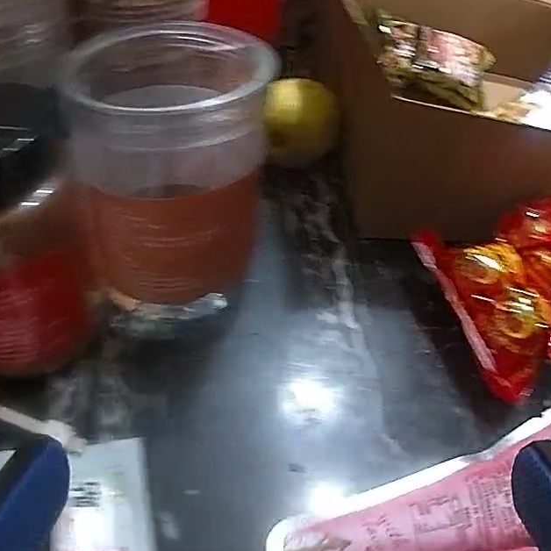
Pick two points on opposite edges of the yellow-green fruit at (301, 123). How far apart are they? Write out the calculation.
Real size ≈ 5.3 cm
Opposite edges: (301, 78), (301, 167)
Size in the image = 167 − 78 = 89 px
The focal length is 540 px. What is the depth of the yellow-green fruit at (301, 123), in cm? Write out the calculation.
Depth = focal length × real size / size in the image = 540 × 5.3 / 89 = 32.2 cm
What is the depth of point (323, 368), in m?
0.238
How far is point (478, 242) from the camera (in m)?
0.301
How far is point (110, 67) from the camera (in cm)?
20.1
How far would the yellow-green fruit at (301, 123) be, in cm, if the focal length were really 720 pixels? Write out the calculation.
Depth = focal length × real size / size in the image = 720 × 5.3 / 89 = 42.9 cm
